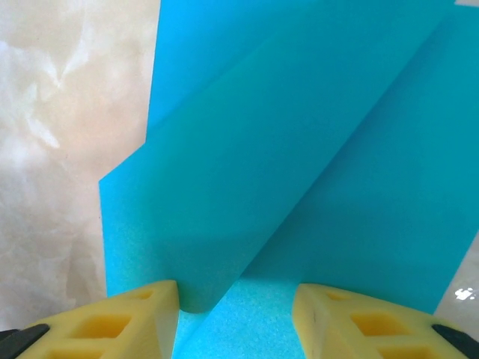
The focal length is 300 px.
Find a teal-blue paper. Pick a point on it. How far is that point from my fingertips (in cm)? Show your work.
Where the fingertips would meet: pixel (241, 293), depth ≈ 9.3 cm
Teal-blue paper: pixel (385, 226), depth ≈ 7.4 cm
Ahead = object depth − fingertip depth = 7.4 − 9.3 = -1.9 cm
Right of the fingertips ≈ 3.6 cm
Down from the fingertips ≈ -2.4 cm
Total distance = √(ahead² + right² + down²) = √((-1.9)² + 3.6² + (-2.4)²) = 4.7 cm
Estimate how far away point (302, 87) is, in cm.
7.2
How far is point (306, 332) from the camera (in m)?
0.087
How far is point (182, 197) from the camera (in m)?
0.088
